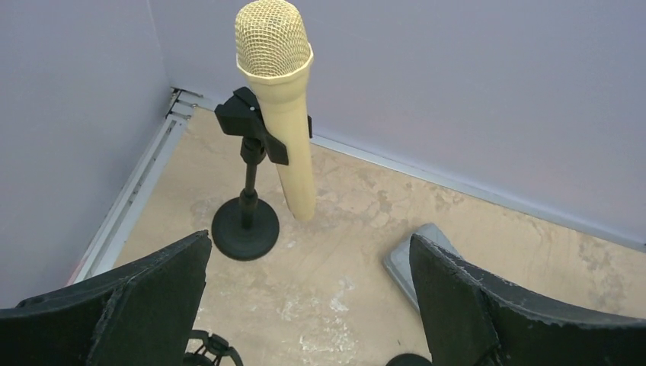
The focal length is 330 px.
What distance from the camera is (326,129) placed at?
0.66 m

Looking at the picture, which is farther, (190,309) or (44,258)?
(44,258)

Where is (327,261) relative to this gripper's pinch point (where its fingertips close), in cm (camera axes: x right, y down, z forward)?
(0.8, 10.5, 40.9)

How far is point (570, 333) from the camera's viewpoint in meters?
0.05

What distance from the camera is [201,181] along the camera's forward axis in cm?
56.3

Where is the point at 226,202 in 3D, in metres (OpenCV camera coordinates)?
(-0.170, 0.028, 0.546)

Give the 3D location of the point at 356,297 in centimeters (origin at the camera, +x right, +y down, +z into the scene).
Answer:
(4.8, 18.6, 54.5)

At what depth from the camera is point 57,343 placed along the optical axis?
0.06 meters

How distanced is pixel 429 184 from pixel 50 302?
0.67 metres

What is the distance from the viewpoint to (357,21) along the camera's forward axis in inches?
17.42

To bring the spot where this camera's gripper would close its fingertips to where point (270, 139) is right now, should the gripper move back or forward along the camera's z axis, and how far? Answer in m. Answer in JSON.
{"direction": "forward", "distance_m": 0.109}

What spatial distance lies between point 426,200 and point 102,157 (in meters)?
0.57

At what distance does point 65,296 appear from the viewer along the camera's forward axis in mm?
76

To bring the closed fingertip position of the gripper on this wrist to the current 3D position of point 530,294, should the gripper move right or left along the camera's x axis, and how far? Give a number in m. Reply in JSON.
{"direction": "right", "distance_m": 0.059}

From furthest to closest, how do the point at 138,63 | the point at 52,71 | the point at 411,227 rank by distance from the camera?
the point at 411,227
the point at 138,63
the point at 52,71

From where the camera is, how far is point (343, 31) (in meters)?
0.46

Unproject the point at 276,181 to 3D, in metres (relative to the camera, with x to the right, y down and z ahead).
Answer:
(-0.093, -0.009, 0.598)

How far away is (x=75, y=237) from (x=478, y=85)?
64.0cm

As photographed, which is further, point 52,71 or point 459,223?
point 459,223

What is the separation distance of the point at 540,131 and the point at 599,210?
312mm

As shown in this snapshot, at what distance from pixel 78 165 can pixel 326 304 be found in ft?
1.35

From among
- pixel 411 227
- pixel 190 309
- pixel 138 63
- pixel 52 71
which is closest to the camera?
pixel 190 309

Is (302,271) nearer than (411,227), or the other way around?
(302,271)

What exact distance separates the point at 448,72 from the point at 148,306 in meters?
0.49

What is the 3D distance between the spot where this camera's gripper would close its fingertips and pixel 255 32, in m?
0.12

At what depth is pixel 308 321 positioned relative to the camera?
1.678 feet

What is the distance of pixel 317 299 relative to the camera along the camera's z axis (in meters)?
0.53
